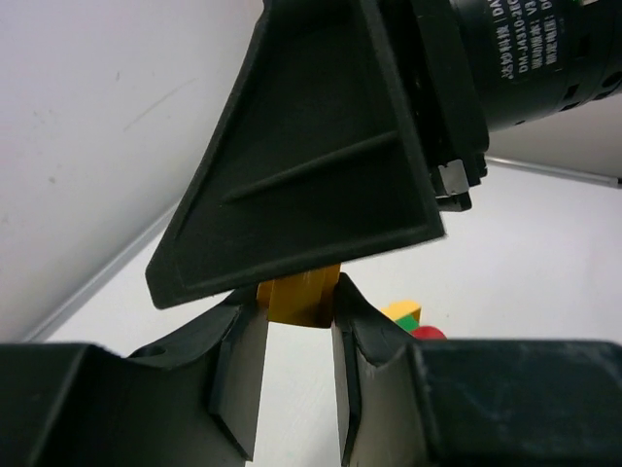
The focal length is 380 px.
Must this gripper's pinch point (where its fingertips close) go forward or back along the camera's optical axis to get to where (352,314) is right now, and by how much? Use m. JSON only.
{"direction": "back", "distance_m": 0.051}

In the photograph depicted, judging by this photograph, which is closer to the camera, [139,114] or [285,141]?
[285,141]

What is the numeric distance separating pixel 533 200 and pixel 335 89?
1.878ft

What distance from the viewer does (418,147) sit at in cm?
8.3

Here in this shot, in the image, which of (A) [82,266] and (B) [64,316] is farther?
(A) [82,266]

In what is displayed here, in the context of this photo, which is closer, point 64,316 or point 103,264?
point 64,316

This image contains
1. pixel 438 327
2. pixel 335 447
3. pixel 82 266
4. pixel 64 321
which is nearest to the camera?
pixel 335 447

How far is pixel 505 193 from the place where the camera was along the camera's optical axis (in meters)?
0.583

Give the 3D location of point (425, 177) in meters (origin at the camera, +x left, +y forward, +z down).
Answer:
(-0.024, 0.082, -0.013)

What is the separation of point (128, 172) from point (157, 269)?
0.592 meters

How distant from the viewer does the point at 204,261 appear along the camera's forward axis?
0.096m

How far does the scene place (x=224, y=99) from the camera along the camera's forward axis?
0.756 meters

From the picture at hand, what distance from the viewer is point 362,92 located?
89 millimetres

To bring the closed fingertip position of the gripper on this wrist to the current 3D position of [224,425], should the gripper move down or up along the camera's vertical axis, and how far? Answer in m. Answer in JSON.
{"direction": "down", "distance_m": 0.023}

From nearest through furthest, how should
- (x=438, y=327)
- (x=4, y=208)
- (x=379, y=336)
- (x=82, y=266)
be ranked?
(x=379, y=336), (x=438, y=327), (x=4, y=208), (x=82, y=266)

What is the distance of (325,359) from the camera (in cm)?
42.8

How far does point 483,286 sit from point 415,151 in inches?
17.19

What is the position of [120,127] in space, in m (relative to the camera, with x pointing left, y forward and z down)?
(0.301, 0.584, -0.172)

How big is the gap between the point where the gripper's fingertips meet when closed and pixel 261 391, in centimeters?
30.5

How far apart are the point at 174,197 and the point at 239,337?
26.53 inches

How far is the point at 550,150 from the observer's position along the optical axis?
647 mm

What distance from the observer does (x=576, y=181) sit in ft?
1.925

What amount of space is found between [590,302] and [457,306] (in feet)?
0.493

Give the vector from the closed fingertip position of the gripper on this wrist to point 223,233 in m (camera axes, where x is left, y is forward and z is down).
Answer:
(0.017, -0.054, -0.018)

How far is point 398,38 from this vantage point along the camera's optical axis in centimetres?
10.1

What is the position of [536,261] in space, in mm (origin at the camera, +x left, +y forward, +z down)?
(-287, 485, 29)
